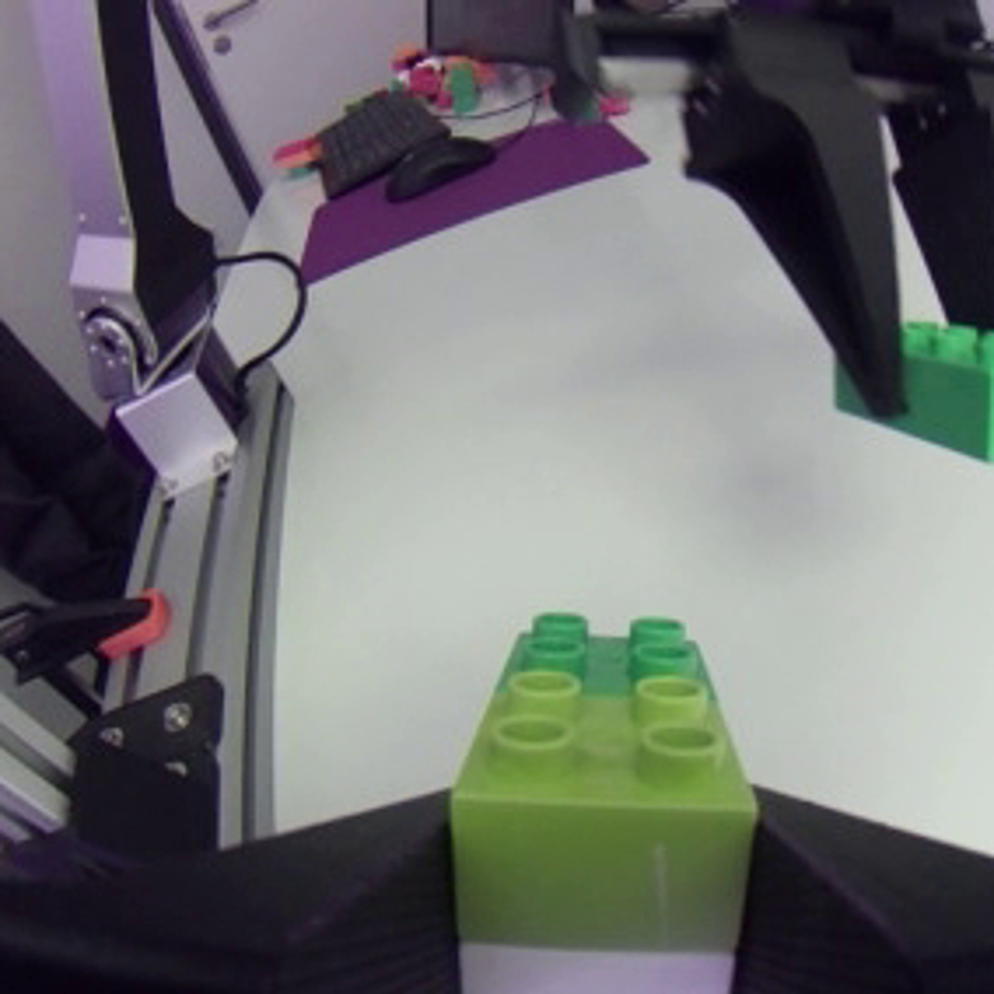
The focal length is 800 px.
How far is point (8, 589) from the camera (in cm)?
118.6
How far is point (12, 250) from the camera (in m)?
1.35
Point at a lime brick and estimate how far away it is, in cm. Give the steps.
Location: (607, 803)
Endpoints: (460, 776), (747, 788)
Size in pixels = sqrt((747 - 460)^2 + (788 - 776)^2) = 287 px
Actual size ≈ 3.1 cm
Distance from the camera = focal length * actual size / size in pixels = 800 * 3.1 / 287 = 8.6 cm
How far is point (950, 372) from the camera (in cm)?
15.1
